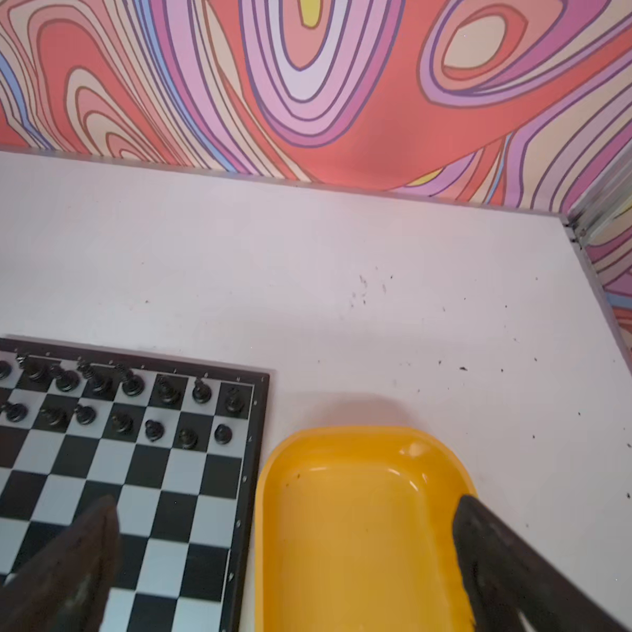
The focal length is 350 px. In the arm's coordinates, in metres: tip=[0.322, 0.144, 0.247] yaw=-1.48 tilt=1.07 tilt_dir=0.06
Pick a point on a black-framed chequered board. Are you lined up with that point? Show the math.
Black-framed chequered board: at (7, 477)
Where the gripper would land if it went straight down: (266, 553)
Gap right in the picture ~ -0.215 m
Gap up in the picture ~ 0.055 m
Picture right, in the arm's axes = (cos(yaw), sin(yaw)) = (cos(-1.48), sin(-1.48)) = (0.091, -0.996)
Picture up, in the arm's axes = (-sin(yaw), cos(yaw)) = (0.996, 0.091)
Move = gap right * picture right + gap up * picture up = -0.215 * (0.091, -0.996) + 0.055 * (0.996, 0.091) = (0.035, 0.219) m
New position = tip + move = (0.322, 0.144) + (0.035, 0.219) = (0.357, 0.363) m
Distance to move = sqrt(0.035**2 + 0.219**2) = 0.222 m
Lined up (within 0.02 m)? 0.222 >= 0.02, so no
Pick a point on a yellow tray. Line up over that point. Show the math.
Yellow tray: at (358, 494)
Where the gripper would land if it went straight down: (266, 553)
Gap right in the picture ~ 0.082 m
Gap up in the picture ~ 0.043 m
Picture right, in the arm's axes = (cos(yaw), sin(yaw)) = (cos(-1.48), sin(-1.48)) = (0.091, -0.996)
Picture up, in the arm's axes = (-sin(yaw), cos(yaw)) = (0.996, 0.091)
Move = gap right * picture right + gap up * picture up = 0.082 * (0.091, -0.996) + 0.043 * (0.996, 0.091) = (0.050, -0.078) m
New position = tip + move = (0.322, 0.144) + (0.050, -0.078) = (0.372, 0.066) m
Distance to move = sqrt(0.050**2 + (-0.078)**2) = 0.093 m
Lined up to begin with (within 0.02 m)? 0.093 >= 0.02, so no
